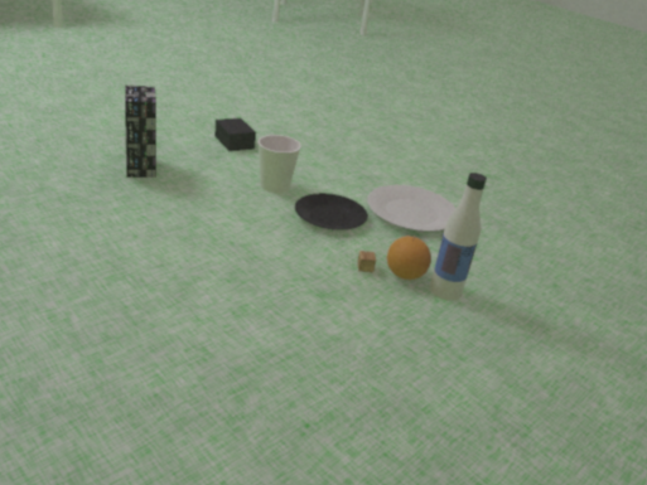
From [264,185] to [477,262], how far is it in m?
0.48

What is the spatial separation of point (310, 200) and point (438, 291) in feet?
1.20

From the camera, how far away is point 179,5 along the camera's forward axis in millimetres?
2689

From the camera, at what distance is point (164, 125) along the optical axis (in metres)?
1.59

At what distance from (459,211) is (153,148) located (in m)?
0.66

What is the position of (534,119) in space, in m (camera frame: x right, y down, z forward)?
(0.698, -0.409, 2.055)

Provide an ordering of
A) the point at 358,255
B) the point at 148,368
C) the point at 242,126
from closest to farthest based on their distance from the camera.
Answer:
the point at 148,368, the point at 358,255, the point at 242,126

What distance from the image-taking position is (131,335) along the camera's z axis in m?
0.94

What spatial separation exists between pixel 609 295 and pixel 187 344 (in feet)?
2.61

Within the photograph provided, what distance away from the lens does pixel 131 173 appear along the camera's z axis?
1334 mm

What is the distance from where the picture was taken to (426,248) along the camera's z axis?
112.4cm

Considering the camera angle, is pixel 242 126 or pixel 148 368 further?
pixel 242 126

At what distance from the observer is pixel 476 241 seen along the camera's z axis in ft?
3.47

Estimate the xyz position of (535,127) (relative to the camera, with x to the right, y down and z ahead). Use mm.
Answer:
(676, -366, 1980)

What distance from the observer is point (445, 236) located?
1068 millimetres

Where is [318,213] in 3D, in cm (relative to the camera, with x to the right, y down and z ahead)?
(-1.0, -6.0, 130.9)

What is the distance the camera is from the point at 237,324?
0.99 metres

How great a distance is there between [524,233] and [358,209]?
36.9 centimetres

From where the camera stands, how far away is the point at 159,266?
1.09 m

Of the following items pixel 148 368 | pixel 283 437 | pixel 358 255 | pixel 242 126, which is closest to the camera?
pixel 283 437

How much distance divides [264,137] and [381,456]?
2.526ft

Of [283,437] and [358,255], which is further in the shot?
[358,255]
